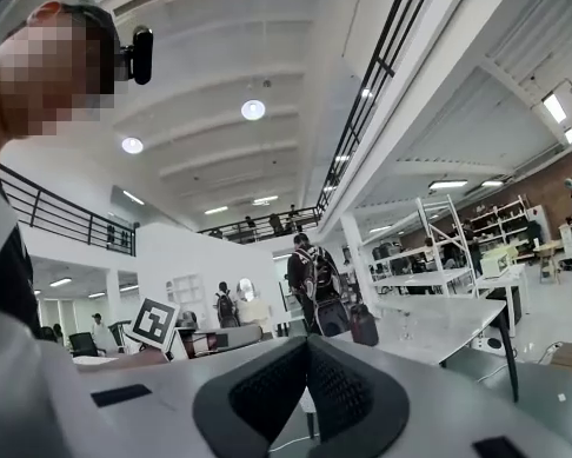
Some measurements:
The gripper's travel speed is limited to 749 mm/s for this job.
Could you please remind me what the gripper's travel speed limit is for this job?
749 mm/s
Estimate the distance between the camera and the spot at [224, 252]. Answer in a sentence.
The spot at [224, 252] appears at a camera distance of 4.52 metres.
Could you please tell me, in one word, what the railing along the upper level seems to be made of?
Metal
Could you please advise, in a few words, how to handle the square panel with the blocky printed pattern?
Hold its edges, keeping the pattern uncovered.
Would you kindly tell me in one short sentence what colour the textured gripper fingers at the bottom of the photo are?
The gripper fingers are black.
